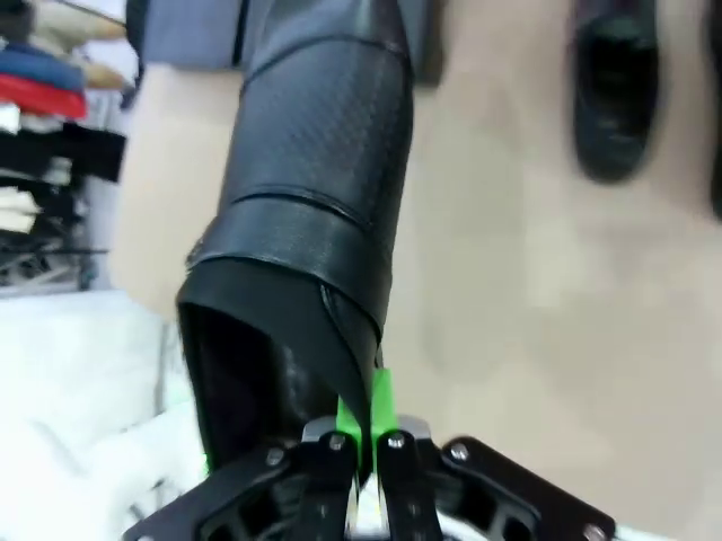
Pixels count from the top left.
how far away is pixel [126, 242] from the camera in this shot approx. 61.2 centimeters
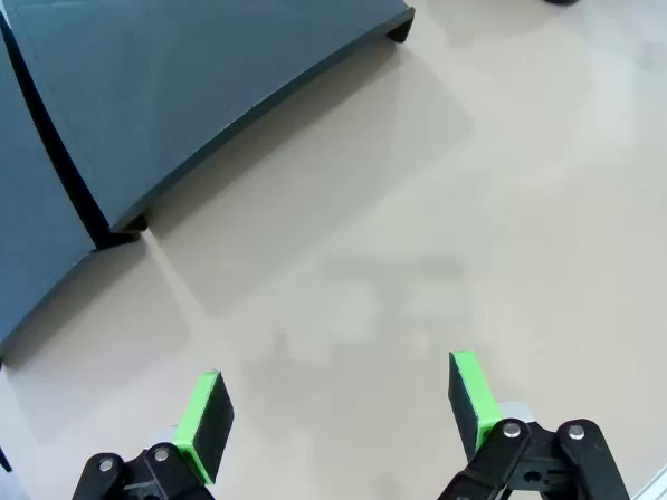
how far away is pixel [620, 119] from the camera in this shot approx. 23.1 centimeters
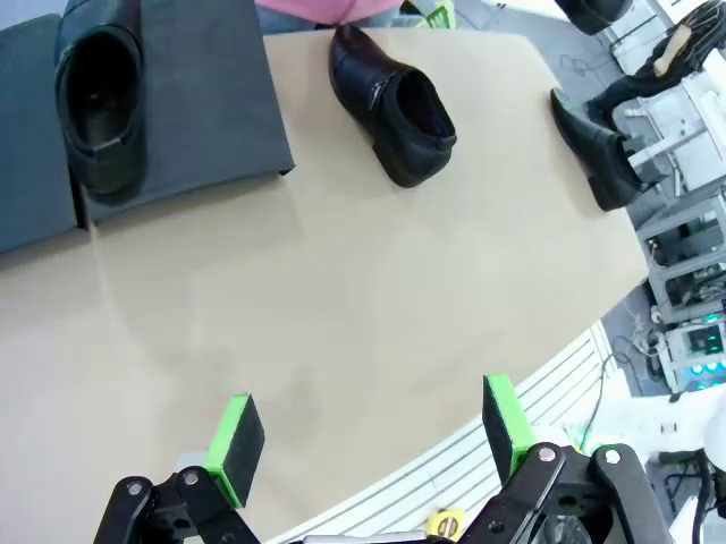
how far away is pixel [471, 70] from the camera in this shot approx. 60.5 centimeters
